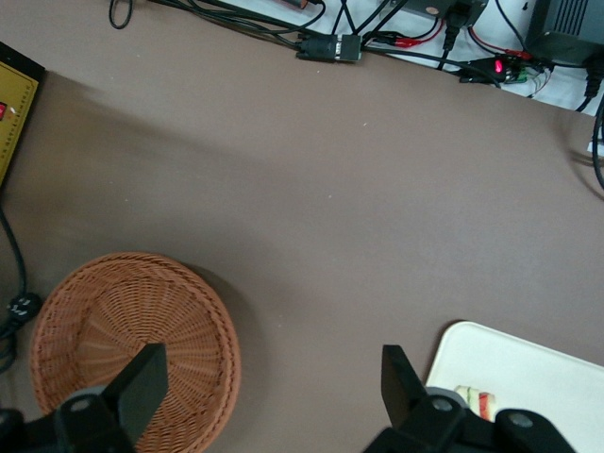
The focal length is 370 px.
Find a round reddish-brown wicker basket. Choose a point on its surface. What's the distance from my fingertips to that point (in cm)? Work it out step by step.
Where the fingertips would meet: pixel (277, 348), depth ≈ 16.3 cm
Round reddish-brown wicker basket: pixel (123, 302), depth ≈ 52.3 cm
Forward = object depth - fingertip depth = 52.3 - 16.3 = 36.0 cm
Right of the fingertips ≈ -24.8 cm
Down from the fingertips ≈ 5.0 cm
Total distance = √(forward² + right² + down²) = √(36.0² + (-24.8)² + 5.0²) = 44.0 cm
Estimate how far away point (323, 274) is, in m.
0.518
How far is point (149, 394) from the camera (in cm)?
13.2
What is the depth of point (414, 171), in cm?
51.1
